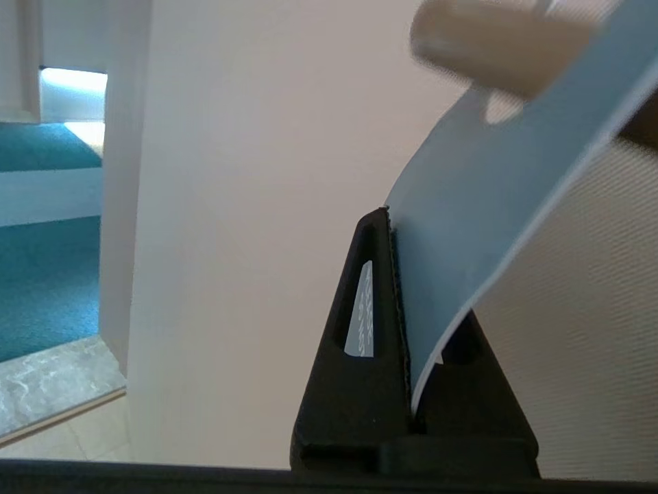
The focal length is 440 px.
The camera sees pixel x=34, y=95 at a depth of 2.55 m.
The camera sees pixel x=33, y=103 at a depth of 2.57 m.
The camera sees pixel x=70, y=349 at a depth of 1.24 m.
The camera sees pixel x=70, y=99 at a depth of 2.67 m.
The camera sees pixel x=155, y=64 at a depth of 0.69 m.
The camera sees pixel x=146, y=116 at a depth of 0.76 m.
The camera is separated from pixel x=25, y=23 by 2.40 m.
Taking depth into account, pixel x=70, y=99 and pixel x=146, y=116 are 2.35 m apart.
